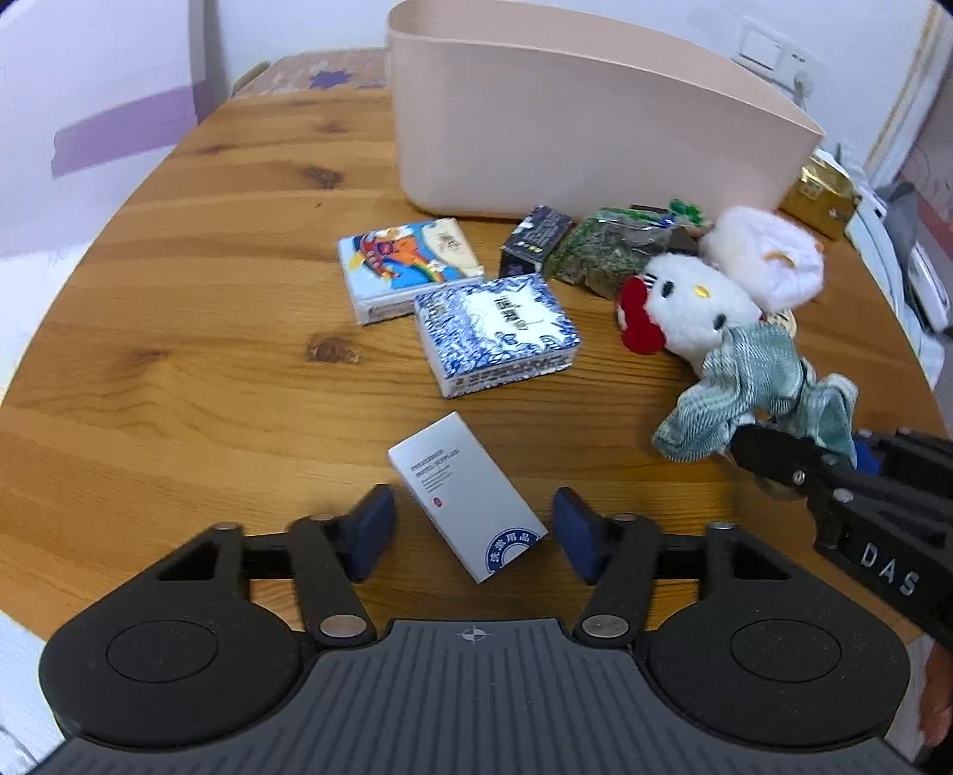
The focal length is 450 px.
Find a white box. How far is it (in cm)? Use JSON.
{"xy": [464, 493], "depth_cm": 15.9}
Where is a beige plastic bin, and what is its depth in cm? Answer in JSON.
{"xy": [521, 106], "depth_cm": 18.7}
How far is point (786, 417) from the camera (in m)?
0.132
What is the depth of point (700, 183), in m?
0.225
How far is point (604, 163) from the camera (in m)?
0.218
